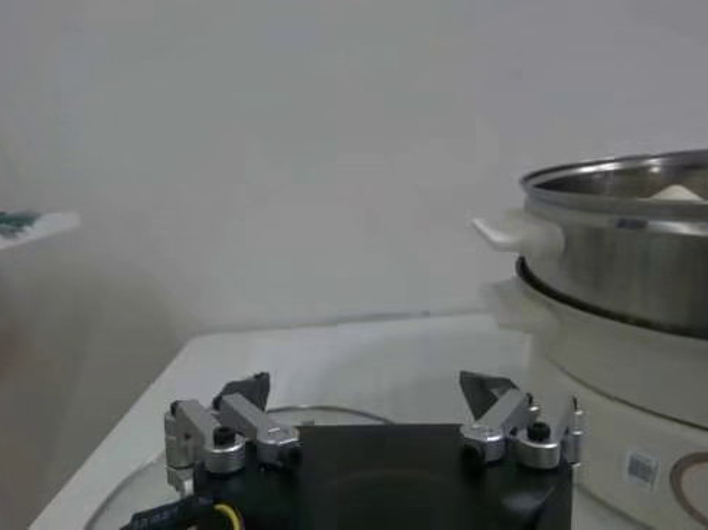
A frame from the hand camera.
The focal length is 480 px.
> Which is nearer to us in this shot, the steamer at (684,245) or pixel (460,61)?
Going with the steamer at (684,245).
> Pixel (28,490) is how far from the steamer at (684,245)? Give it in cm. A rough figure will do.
Straight line: 102 centimeters.
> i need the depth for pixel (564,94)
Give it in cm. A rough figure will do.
61 centimeters from the camera.
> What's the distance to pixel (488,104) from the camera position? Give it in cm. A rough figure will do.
62 centimeters from the camera.
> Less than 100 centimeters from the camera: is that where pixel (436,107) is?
yes
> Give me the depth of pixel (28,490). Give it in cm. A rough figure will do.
Around 81 centimeters.
